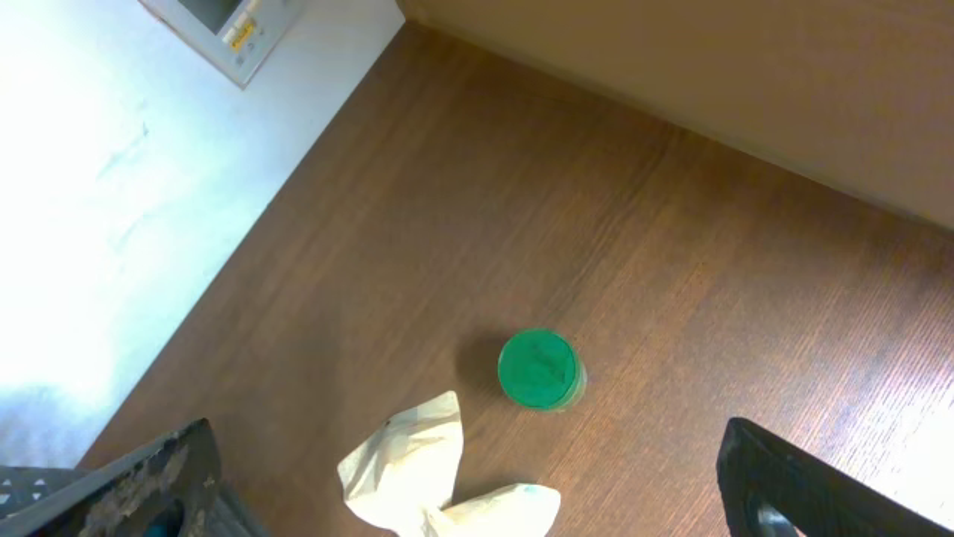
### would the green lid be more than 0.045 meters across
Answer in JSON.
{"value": true}

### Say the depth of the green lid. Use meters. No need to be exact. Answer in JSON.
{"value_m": 0.40}

